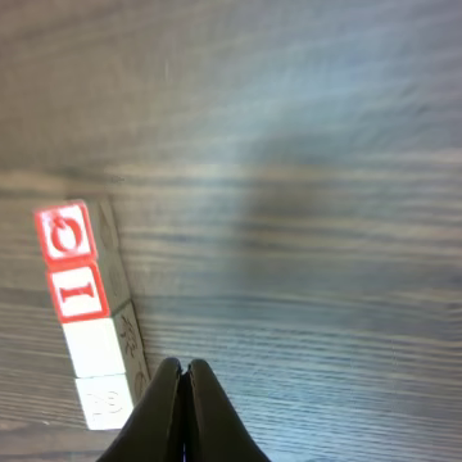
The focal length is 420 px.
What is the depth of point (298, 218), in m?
0.212
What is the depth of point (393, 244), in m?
0.203
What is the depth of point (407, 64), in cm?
19.0
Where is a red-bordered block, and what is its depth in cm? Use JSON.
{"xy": [62, 222], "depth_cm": 21.1}
